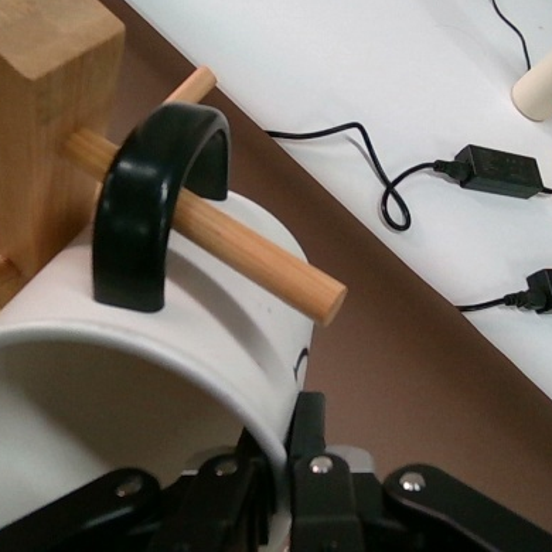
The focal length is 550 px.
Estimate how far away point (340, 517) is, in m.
0.094
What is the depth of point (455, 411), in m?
0.499
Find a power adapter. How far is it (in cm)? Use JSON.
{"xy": [490, 170], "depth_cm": 63.3}
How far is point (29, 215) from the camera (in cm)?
15.1
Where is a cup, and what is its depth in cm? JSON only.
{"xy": [74, 388], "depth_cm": 17.9}
